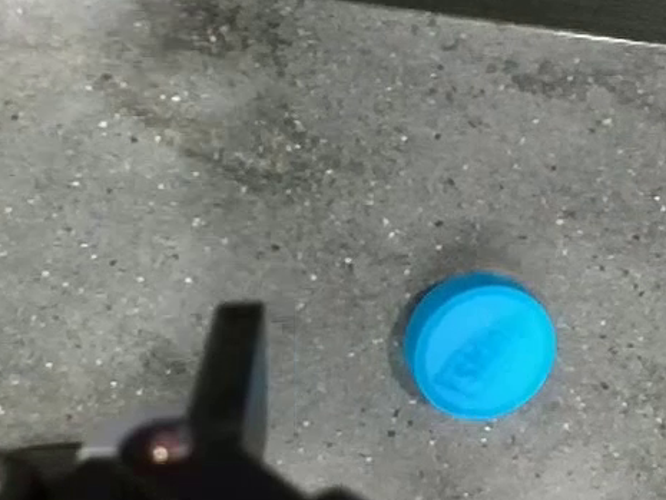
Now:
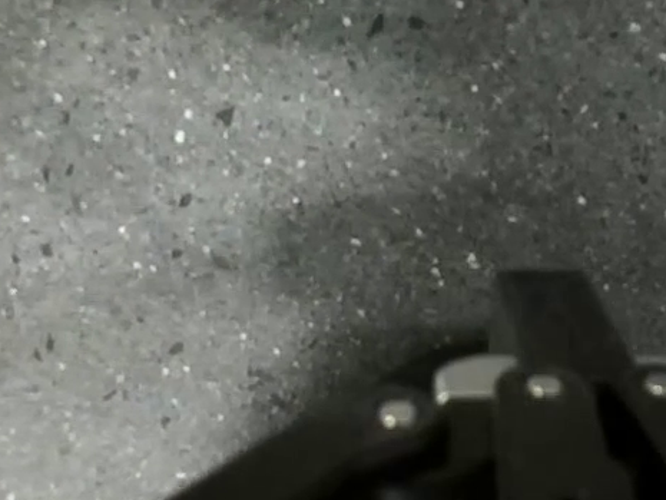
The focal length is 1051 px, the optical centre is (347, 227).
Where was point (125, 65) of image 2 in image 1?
out of view
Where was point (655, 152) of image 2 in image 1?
[79, 331]
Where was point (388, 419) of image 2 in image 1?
on the gripper
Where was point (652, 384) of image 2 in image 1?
on the gripper
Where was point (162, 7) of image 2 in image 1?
out of view
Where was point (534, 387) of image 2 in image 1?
on the gripper
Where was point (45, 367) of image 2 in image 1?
out of view
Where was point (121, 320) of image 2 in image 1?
out of view
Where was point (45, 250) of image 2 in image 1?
out of view
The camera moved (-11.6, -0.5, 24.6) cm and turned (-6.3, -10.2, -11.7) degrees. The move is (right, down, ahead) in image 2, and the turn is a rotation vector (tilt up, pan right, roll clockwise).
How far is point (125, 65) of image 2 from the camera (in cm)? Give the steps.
Same point in image 1: out of view, so can't triangulate
Depth by eye: about 26.0 cm
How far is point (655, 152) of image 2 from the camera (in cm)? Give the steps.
Same point in image 1: (79, 331)
Lens distortion: small
Corrected for the turn = (79, 331) rotated by (6.3, 10.2, 11.7) degrees = (268, 178)
Disparity in x = 268 - 655 = -387 px
Pixels from centre = 268 - 347 = -79 px
Depth = (focal length * move right - pixels from centre * move ahead) / disparity = (1051 * (-11.6) - (-79) * 24.6) / (-387) = (-12191.6 - (-1943.4)) / (-387) = -10248.2 / (-387) = 26.5 cm
